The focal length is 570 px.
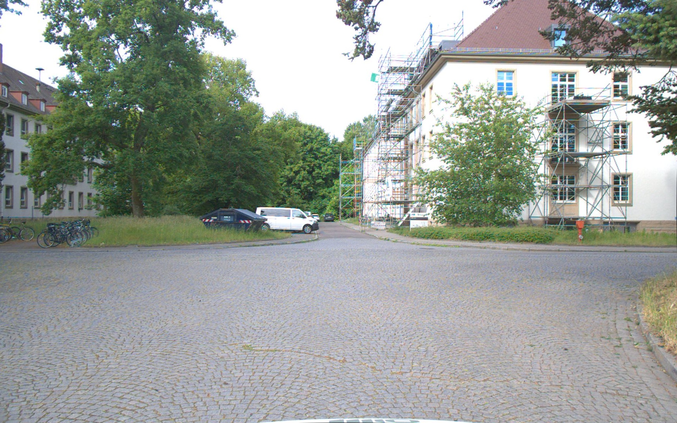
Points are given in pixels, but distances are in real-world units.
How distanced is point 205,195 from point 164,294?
5294 cm

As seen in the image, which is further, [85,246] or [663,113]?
[85,246]

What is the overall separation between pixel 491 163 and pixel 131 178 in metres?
30.3

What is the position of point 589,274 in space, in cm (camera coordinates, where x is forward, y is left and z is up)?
(1515, -654, -168)

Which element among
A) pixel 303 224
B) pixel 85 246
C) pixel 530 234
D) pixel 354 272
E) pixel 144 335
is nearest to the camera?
pixel 144 335

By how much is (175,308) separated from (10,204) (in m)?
58.3

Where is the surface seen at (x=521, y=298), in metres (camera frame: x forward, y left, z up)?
(10.51, -3.27, -1.59)

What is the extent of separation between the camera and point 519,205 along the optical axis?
113 feet

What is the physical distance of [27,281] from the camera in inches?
516

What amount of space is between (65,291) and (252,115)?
6141cm

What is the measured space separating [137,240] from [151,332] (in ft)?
70.2

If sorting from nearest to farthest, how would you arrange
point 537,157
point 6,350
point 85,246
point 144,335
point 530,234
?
1. point 6,350
2. point 144,335
3. point 85,246
4. point 530,234
5. point 537,157

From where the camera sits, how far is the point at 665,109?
9241 mm

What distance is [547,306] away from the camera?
387 inches

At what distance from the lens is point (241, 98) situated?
76776 mm

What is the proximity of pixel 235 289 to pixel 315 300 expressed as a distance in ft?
6.96

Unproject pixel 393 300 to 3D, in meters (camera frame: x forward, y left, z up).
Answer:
(9.98, -0.86, -1.54)

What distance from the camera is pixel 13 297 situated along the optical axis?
34.5ft

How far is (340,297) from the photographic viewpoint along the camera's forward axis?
10.3 metres

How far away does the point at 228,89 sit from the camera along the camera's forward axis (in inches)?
2616

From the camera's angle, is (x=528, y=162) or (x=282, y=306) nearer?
(x=282, y=306)

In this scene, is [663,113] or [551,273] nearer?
[663,113]

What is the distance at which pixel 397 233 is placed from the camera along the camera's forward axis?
133 ft
